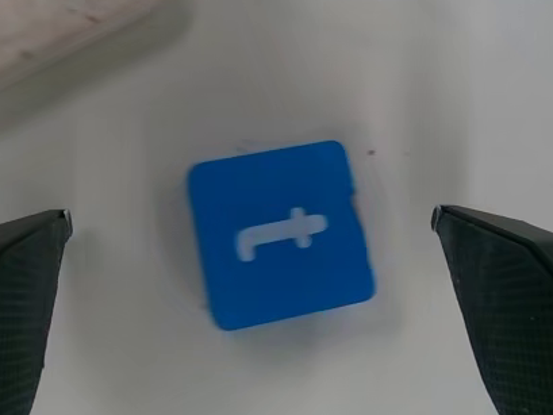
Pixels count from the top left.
Could you tell me whether the blue block would fit into a gap 0.07 m wide?

Yes.

